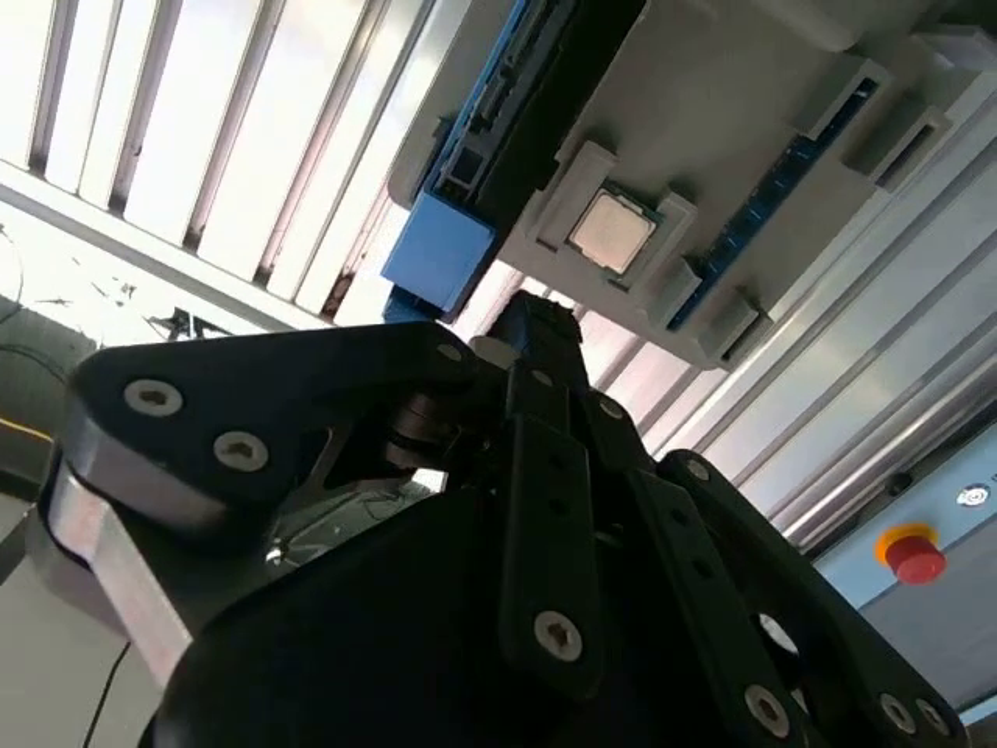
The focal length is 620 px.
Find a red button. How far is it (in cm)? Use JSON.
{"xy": [915, 560], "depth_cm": 36.5}
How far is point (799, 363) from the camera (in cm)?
35.8
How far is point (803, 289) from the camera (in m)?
0.334
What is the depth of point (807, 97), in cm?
27.4
